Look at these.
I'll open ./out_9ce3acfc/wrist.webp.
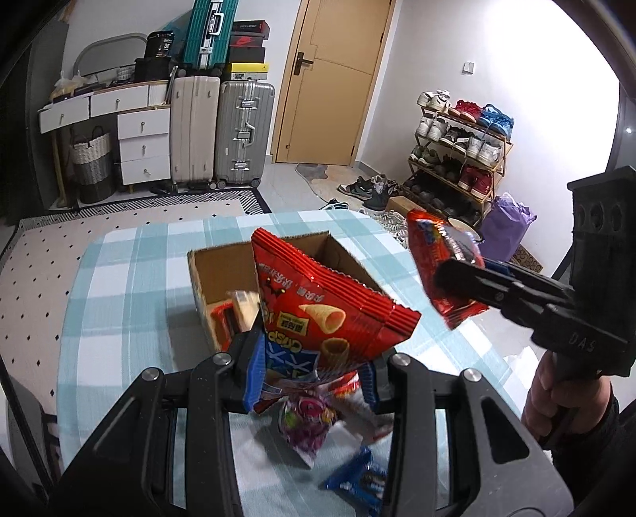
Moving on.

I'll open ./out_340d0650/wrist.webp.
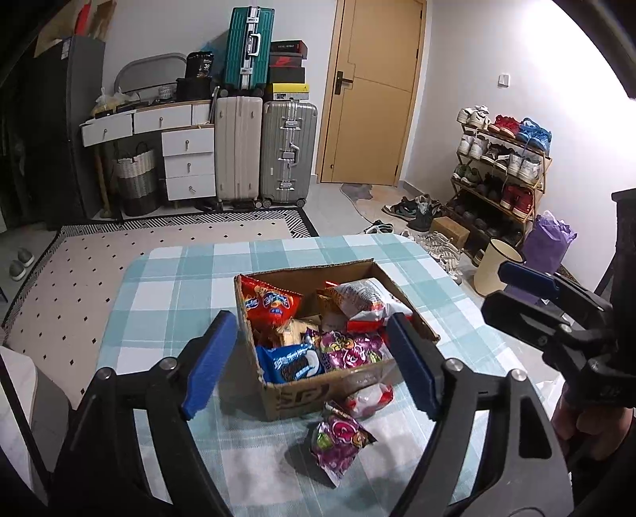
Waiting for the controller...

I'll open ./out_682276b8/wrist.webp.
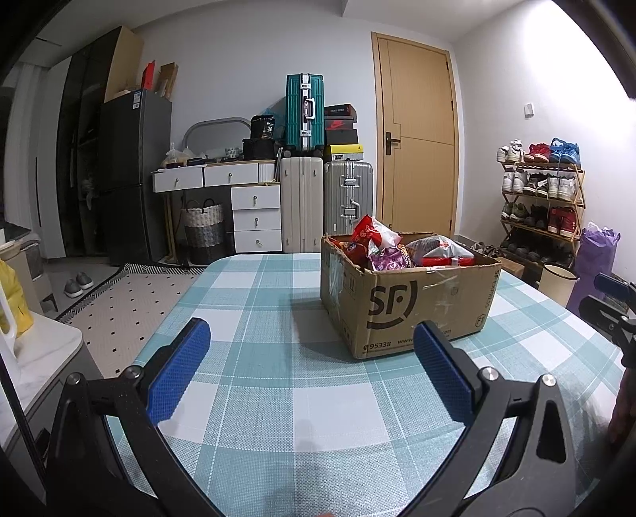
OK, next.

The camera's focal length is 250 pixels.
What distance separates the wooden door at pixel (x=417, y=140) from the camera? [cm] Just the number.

228

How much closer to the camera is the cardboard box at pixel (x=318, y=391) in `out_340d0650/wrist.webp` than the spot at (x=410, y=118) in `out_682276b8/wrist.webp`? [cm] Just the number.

195

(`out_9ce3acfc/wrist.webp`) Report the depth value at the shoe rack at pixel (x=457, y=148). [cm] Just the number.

158

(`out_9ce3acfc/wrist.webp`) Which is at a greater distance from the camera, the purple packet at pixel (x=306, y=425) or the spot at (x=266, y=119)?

spot at (x=266, y=119)

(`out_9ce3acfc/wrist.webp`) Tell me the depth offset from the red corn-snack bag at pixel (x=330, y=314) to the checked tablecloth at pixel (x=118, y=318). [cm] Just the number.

22

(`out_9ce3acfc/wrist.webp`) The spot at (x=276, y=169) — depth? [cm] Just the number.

233

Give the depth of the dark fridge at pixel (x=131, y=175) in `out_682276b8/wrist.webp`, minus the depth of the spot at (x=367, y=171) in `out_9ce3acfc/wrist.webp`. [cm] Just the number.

-133

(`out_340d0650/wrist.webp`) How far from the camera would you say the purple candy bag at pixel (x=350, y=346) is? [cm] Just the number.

32

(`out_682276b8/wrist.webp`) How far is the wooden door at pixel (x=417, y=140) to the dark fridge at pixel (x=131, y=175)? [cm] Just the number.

275

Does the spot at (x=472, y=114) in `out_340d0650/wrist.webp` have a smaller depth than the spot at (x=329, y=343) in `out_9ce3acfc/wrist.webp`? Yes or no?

no

